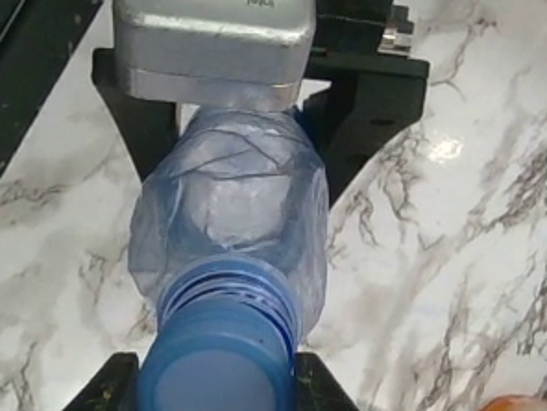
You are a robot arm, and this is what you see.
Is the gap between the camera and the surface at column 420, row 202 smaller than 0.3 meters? No
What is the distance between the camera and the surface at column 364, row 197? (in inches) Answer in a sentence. From the lens, the surface at column 364, row 197 is about 18.5 inches away.
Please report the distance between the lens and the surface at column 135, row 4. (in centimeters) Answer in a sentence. The depth of the surface at column 135, row 4 is 14.9 centimeters.
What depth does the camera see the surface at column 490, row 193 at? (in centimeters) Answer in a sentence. The depth of the surface at column 490, row 193 is 49.8 centimeters.
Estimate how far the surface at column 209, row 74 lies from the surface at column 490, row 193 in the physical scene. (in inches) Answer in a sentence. The 3D distance between the surface at column 490, row 193 and the surface at column 209, row 74 comes to 14.8 inches.
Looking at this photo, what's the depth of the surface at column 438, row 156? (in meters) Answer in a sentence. The depth of the surface at column 438, row 156 is 0.488 meters.
